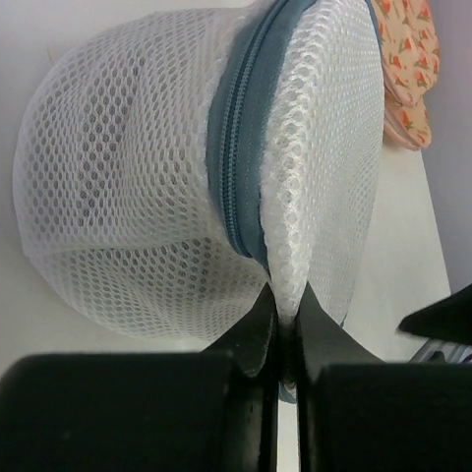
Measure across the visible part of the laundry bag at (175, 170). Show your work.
Actual size: about 16.5 cm
Edge pixels: (14, 170), (376, 170)
Size in the image = 376 - 14 = 362 px
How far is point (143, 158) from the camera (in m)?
0.12
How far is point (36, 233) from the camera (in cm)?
14.9
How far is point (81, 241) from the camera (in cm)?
14.2
